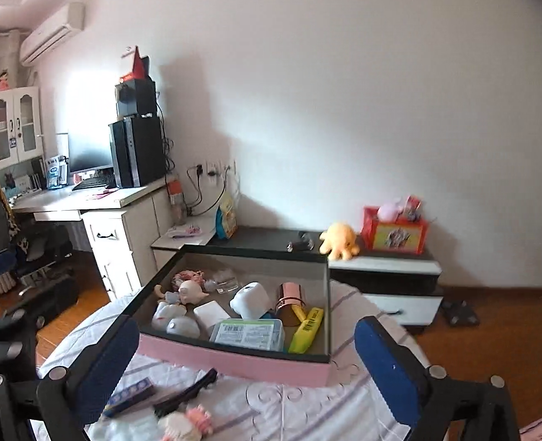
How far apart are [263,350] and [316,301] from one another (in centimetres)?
17.9

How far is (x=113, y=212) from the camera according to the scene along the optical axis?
102.7 centimetres

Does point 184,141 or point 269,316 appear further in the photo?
point 184,141

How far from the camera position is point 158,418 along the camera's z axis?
205 millimetres

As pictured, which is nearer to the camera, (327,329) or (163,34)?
(327,329)

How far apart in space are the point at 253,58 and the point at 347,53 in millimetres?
513

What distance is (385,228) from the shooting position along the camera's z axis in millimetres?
1208

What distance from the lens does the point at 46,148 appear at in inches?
63.30

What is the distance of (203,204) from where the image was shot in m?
1.522

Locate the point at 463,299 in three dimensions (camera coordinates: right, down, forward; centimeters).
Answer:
(139.7, 50.7, 139.6)

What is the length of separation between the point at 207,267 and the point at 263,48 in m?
1.256

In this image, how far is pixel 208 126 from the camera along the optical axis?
4.540ft

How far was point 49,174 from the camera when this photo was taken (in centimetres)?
160.4

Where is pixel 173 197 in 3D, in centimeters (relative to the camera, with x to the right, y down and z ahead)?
(-56.0, -13.8, 141.3)

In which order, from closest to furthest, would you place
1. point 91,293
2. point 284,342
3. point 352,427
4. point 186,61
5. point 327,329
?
point 352,427, point 327,329, point 284,342, point 186,61, point 91,293

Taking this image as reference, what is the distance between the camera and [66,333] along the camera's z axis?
1080 millimetres

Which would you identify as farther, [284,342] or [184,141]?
[184,141]

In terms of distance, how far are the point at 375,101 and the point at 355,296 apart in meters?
1.173

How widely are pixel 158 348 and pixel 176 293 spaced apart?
11.7 centimetres

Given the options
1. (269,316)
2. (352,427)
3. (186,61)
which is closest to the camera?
(352,427)

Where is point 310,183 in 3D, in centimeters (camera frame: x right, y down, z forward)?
(21.7, -20.7, 140.9)

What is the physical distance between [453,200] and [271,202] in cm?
113.5

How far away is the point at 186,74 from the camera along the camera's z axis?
1.289 metres
